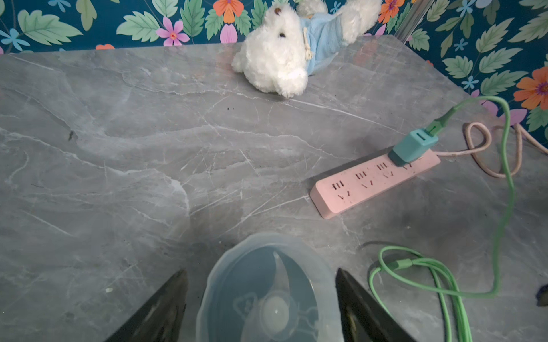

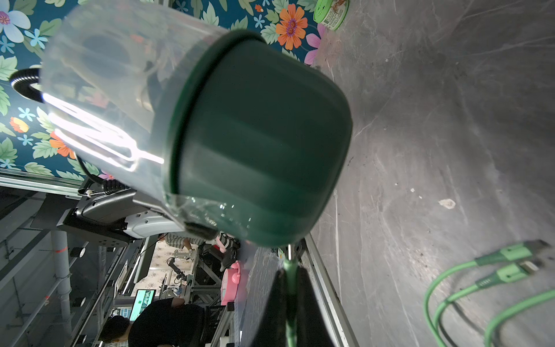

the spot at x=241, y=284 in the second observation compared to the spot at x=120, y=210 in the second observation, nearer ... The spot at x=120, y=210 in the second observation
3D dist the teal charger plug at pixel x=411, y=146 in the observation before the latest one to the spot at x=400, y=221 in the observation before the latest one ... 100 mm
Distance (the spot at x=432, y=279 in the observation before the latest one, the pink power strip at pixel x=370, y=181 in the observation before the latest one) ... 131 mm
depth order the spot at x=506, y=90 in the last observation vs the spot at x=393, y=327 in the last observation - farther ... The spot at x=393, y=327 in the last observation
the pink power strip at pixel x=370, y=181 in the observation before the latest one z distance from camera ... 264 mm
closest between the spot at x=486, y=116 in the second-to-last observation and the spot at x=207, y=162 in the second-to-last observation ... The spot at x=207, y=162 in the second-to-last observation
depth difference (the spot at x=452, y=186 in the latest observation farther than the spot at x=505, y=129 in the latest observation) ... 25 mm
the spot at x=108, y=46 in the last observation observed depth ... 72 mm
